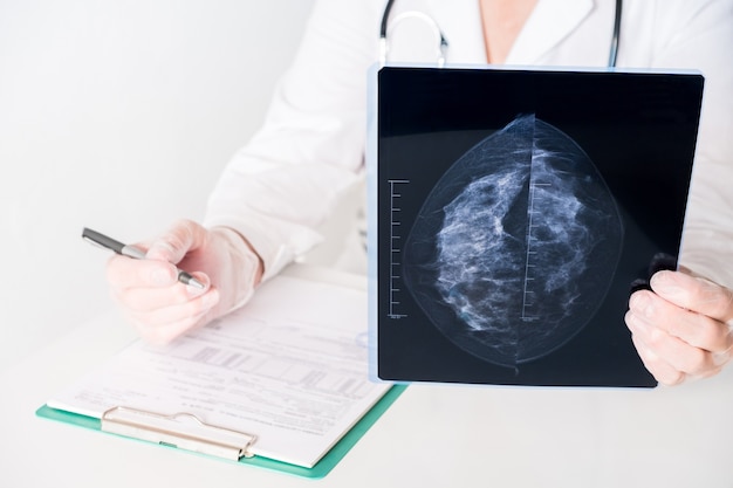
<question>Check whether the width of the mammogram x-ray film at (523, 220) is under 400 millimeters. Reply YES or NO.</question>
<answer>YES</answer>
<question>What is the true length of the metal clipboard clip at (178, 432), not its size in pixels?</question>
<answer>118 millimeters</answer>
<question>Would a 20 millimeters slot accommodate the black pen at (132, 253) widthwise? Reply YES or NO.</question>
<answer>YES</answer>
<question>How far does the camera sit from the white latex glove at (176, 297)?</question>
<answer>1060 millimeters</answer>
